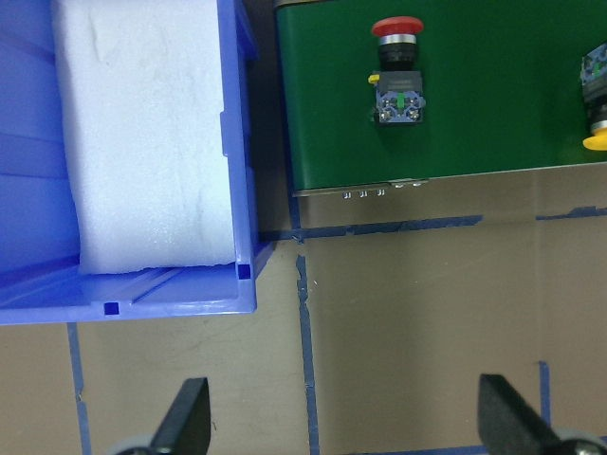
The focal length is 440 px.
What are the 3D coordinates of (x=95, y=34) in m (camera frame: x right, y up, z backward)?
(-0.191, 0.177, -0.397)

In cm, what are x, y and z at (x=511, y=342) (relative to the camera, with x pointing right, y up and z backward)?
(20.8, -11.5, -44.5)

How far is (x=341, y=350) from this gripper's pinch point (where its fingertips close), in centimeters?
29.6

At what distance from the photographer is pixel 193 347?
451 mm

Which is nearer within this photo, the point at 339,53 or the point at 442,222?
the point at 339,53

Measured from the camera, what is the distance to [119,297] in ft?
1.04

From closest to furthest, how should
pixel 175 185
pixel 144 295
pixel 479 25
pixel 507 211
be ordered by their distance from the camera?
pixel 144 295
pixel 479 25
pixel 175 185
pixel 507 211

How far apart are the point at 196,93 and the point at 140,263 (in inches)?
6.52

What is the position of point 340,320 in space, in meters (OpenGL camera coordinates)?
(0.035, -0.093, -0.446)

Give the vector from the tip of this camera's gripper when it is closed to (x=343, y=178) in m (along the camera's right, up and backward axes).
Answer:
(0.019, 0.099, -0.201)

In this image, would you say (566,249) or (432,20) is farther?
(566,249)

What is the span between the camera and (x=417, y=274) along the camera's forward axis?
44.0 cm

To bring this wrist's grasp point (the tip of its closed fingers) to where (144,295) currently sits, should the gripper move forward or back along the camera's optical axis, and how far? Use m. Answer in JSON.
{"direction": "forward", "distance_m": 0.167}

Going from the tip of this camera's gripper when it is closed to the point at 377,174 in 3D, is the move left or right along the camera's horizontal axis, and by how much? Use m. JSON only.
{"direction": "right", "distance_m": 0.046}

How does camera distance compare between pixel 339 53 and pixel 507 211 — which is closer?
pixel 339 53

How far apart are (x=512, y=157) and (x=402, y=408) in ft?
0.88

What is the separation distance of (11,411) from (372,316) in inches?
15.38

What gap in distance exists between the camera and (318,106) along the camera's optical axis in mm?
357

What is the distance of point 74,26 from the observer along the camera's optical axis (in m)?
0.40

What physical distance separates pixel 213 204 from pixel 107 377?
0.22 metres

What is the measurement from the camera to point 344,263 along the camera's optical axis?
0.44 metres

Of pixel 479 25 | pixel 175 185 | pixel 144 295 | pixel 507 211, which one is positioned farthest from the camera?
pixel 507 211

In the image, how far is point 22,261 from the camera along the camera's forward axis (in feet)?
1.14

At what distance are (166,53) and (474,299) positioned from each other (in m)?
0.38

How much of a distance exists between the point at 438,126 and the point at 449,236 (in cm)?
12.6

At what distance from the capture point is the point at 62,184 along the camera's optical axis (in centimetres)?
40.1

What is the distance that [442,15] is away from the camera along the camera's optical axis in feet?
1.15
